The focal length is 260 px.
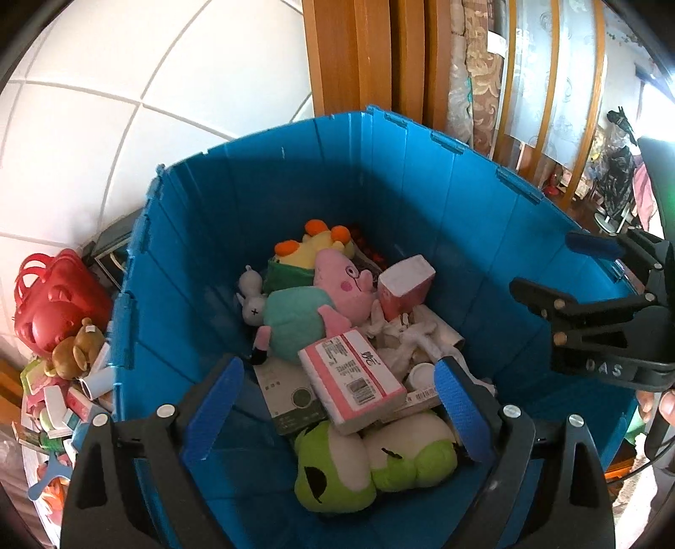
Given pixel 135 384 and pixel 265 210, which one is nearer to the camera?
pixel 135 384

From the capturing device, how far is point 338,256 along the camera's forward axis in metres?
0.405

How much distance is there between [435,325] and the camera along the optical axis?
37.8 centimetres

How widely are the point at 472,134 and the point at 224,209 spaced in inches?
36.82

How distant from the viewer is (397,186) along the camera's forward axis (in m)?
0.408

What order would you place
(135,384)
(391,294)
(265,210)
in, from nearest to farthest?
(135,384)
(391,294)
(265,210)

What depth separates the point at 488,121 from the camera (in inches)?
29.42

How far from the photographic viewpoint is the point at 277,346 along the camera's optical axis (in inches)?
13.07

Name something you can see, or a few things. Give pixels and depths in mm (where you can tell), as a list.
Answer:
- red basket (55,304)
- yellow plush (317,245): 443 mm
- green frog plush (380,465): 236 mm
- pink tissue pack (405,283): 365 mm
- pink pig plush (338,279): 378 mm
- blue plastic bin (422,178): 346 mm

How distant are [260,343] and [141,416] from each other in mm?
229

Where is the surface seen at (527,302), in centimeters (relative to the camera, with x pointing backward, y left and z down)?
(-12.7, -11.6, 1.0)

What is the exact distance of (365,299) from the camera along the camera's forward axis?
381 mm

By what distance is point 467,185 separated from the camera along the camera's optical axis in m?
0.276

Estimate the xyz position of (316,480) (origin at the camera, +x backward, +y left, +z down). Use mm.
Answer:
(-220, 23, 208)

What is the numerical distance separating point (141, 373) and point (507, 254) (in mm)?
362

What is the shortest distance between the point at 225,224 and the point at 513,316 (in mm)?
487

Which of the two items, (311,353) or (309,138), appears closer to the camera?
(311,353)

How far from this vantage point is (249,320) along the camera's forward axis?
424mm
